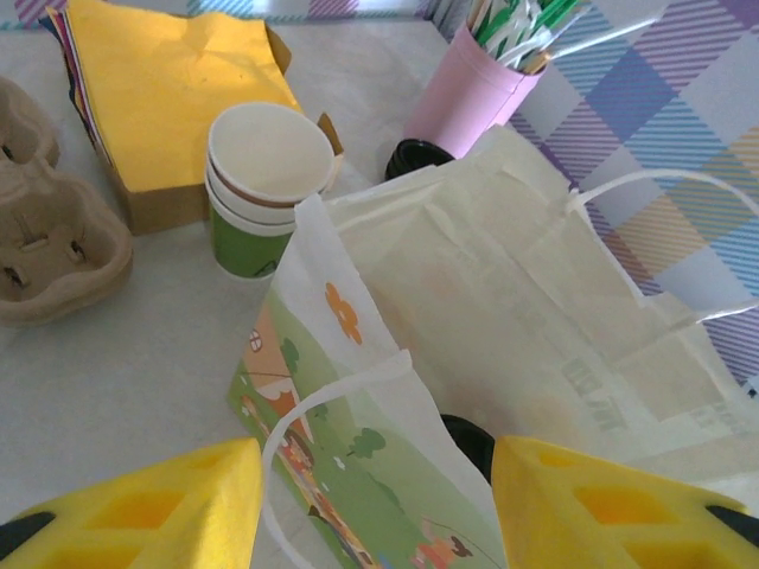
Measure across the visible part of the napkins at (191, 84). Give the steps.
Actual size ≈ 20.1 cm
Edges: (84, 99), (281, 73)
Apparent size = sqrt((281 - 84)^2 + (99 - 73)^2) = 199 px
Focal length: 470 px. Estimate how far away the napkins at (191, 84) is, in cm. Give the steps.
Depth = focal length * actual size / apparent size = 470 * 20.1 / 199 = 47.5 cm
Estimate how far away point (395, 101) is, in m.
0.631
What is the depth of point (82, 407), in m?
0.334
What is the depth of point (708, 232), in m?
0.602
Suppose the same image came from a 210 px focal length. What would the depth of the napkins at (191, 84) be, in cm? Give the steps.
Depth = focal length * actual size / apparent size = 210 * 20.1 / 199 = 21.2 cm
